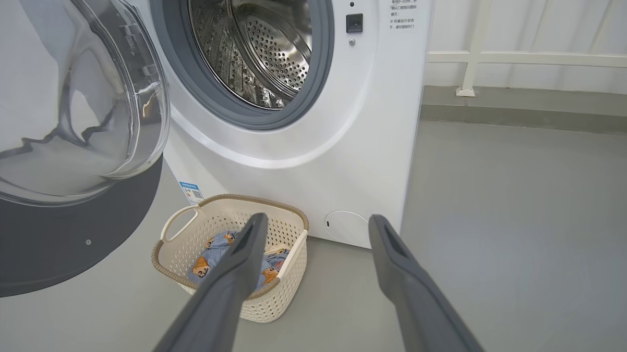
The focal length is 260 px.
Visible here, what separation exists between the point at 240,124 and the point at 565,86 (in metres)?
1.308

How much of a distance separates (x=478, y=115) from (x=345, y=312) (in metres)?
0.923

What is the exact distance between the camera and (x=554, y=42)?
91.7 centimetres

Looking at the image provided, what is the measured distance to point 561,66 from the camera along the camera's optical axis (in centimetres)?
98.9

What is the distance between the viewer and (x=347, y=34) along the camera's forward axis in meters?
0.344

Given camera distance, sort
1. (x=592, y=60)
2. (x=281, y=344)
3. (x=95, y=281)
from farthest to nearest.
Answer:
(x=592, y=60) > (x=95, y=281) > (x=281, y=344)

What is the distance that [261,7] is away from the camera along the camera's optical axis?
625 millimetres

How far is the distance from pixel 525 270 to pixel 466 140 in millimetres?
541

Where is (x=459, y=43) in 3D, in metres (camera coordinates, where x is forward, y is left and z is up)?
(1.018, -0.575, 0.525)

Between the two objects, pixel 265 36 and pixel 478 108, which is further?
pixel 478 108

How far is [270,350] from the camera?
44.7 cm

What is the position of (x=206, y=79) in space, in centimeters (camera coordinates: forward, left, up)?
(50.9, 21.4, 19.2)

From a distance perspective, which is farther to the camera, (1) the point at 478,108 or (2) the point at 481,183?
(1) the point at 478,108

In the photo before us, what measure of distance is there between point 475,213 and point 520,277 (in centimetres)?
18.3

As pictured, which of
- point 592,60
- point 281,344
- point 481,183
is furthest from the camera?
point 592,60

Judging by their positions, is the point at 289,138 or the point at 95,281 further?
the point at 95,281

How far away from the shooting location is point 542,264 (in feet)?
1.699

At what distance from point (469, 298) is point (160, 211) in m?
0.839

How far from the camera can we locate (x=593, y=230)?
566mm

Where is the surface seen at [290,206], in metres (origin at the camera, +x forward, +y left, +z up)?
(0.545, 0.050, -0.065)

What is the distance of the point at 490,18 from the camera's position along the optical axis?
905 millimetres

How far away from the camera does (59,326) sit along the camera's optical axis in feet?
1.690

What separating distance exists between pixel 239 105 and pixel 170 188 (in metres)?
0.543
